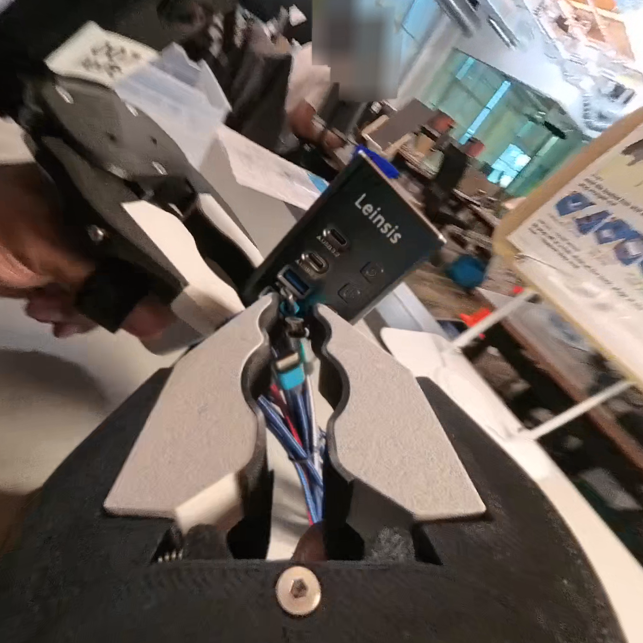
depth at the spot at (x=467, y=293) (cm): 444.3
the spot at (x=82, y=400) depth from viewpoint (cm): 21.5
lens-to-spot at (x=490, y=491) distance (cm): 7.0
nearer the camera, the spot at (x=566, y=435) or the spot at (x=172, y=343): spot at (x=172, y=343)
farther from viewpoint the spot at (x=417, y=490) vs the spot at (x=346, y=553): spot at (x=346, y=553)
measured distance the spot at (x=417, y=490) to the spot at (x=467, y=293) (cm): 469.4
